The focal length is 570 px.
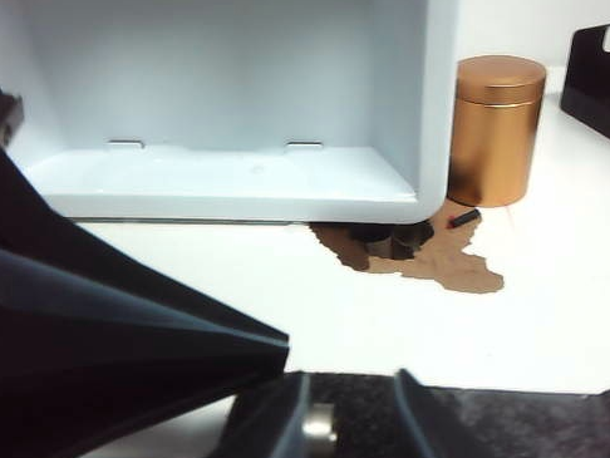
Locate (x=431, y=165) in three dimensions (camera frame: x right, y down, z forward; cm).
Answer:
(5.6, -2.8, 25.0)

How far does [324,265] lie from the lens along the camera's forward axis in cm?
25.7

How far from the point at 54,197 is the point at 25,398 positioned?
21.8 centimetres

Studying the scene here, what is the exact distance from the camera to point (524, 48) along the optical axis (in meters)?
0.44

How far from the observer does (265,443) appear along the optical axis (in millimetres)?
77

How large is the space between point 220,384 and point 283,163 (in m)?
0.20

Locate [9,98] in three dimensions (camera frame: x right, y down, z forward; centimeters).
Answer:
(-8.4, -3.7, 17.0)

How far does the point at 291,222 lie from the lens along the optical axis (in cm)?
28.7

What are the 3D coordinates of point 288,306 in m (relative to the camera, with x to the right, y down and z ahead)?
(-0.007, 0.032, 0.237)

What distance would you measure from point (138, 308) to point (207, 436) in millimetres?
94

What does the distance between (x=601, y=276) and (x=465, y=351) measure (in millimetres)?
76

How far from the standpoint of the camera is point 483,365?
20.1cm

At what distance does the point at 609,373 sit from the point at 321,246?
13.1cm

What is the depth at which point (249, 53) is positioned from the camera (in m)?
0.28

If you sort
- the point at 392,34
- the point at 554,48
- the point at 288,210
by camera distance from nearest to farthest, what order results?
the point at 392,34
the point at 288,210
the point at 554,48

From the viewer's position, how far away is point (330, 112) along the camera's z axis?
294 mm

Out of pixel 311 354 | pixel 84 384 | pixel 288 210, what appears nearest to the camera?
pixel 84 384

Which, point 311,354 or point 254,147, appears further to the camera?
point 254,147

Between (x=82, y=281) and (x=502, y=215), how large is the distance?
0.22 metres

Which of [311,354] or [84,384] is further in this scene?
[311,354]

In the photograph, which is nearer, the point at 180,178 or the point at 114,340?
the point at 114,340

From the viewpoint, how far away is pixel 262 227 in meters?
0.29

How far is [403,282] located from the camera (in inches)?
9.51
